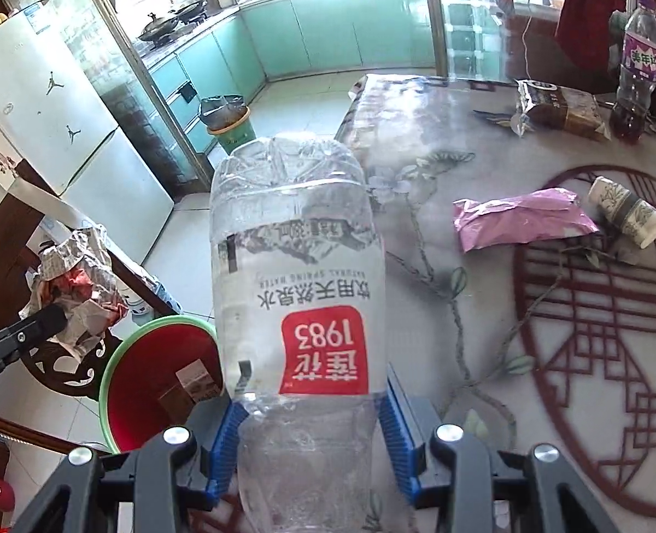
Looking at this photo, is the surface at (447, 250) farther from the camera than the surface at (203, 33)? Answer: No
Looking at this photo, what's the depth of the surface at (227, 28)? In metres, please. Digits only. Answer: 1.94
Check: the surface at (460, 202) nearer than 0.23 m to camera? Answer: No
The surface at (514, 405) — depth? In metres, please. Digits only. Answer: 0.22
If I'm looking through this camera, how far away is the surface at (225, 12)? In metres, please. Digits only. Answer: 1.93
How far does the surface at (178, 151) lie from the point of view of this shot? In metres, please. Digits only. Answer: 1.62
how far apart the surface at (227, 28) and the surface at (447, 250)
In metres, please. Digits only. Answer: 2.52
